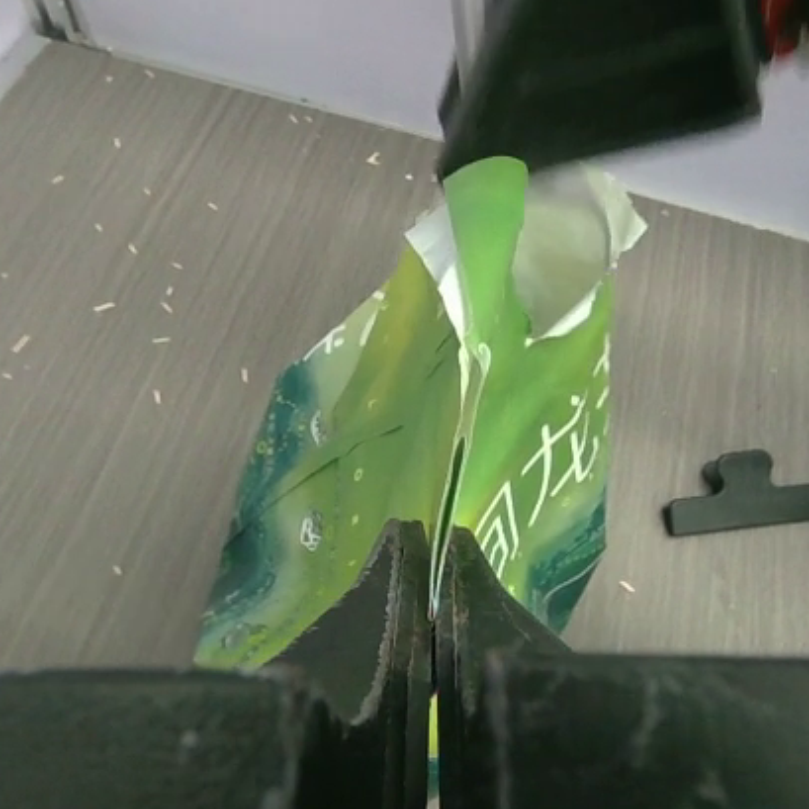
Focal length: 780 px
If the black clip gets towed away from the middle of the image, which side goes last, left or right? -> left
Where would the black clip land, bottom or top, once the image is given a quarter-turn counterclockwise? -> top
